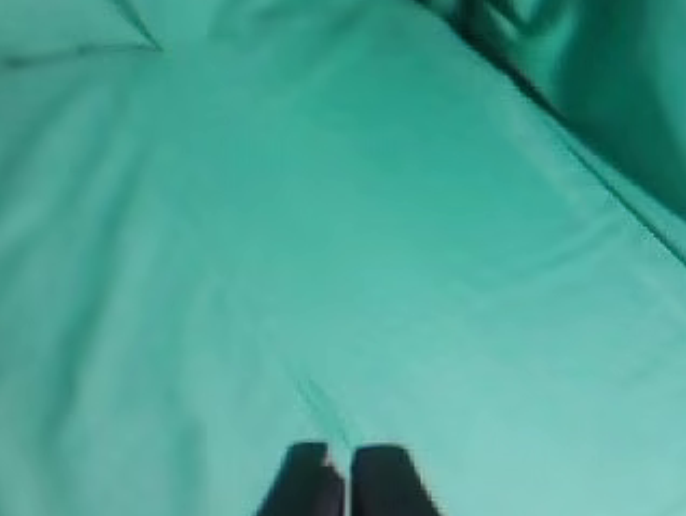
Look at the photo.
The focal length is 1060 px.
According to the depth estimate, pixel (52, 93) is 95.6 cm from the camera.
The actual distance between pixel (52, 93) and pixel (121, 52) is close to 9.0 cm.
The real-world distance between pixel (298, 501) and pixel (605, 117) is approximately 91.6 cm.
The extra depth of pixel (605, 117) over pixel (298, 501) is 86.9 cm.
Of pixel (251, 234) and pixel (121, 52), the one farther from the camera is pixel (121, 52).
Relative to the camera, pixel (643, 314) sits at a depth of 86.2 cm.
